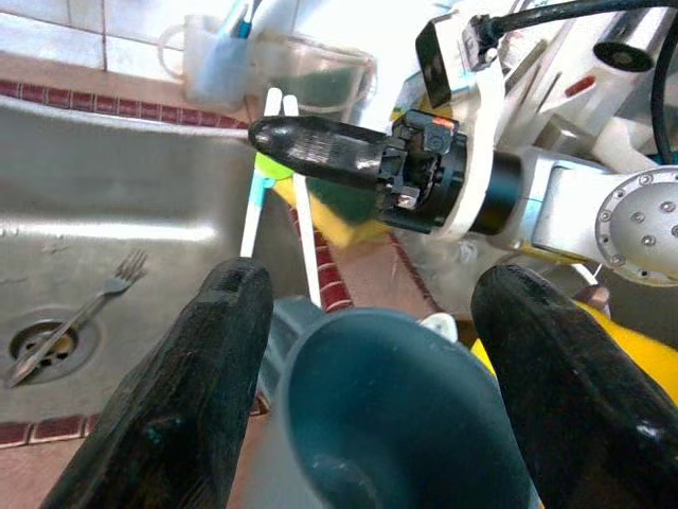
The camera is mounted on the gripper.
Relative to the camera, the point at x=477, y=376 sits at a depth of 15.9cm.
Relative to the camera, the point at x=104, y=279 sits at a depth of 44.8cm.
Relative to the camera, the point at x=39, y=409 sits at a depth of 34.6cm.
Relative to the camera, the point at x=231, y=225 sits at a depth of 49.3cm.
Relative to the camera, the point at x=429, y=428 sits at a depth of 17.8cm.
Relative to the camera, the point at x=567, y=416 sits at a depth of 6.6cm.
